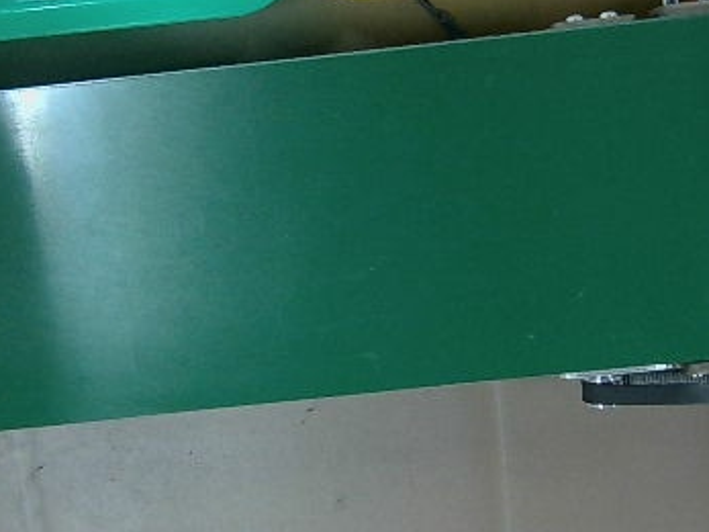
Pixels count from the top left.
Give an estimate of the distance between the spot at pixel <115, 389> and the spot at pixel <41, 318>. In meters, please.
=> 0.04 meters
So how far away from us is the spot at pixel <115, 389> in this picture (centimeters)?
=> 43 centimeters
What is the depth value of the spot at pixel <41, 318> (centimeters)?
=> 43 centimeters
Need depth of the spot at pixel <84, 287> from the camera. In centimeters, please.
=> 42 centimeters
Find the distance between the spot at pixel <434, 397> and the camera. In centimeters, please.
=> 50 centimeters
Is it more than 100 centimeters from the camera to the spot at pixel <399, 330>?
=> no
